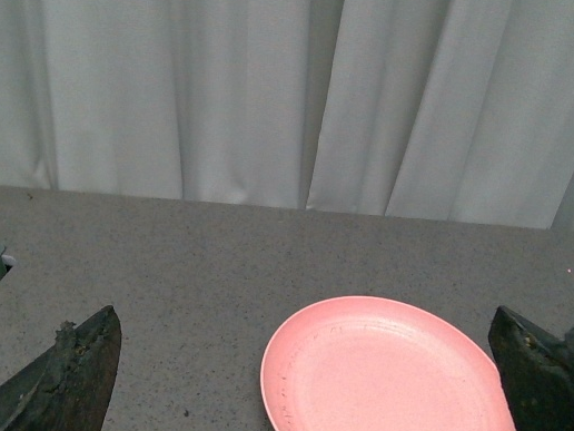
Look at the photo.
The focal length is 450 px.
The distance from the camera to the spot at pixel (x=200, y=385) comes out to 40.3 cm.
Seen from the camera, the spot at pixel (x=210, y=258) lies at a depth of 58.0 cm.
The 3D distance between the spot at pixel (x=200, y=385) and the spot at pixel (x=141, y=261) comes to 21.9 cm.
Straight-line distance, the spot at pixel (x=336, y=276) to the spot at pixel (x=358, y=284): 3.0 cm.
